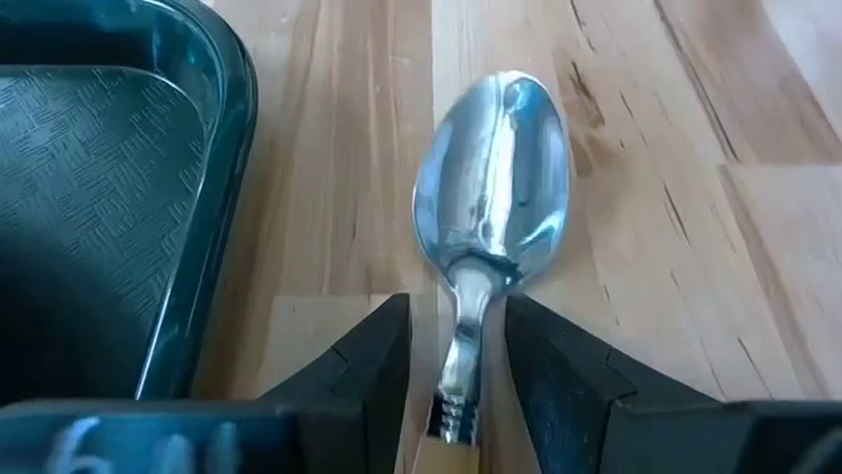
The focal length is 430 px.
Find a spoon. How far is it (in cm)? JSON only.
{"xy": [490, 212], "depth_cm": 10.2}
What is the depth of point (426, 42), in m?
0.142
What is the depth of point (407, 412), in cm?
9.3
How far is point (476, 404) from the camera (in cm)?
8.9
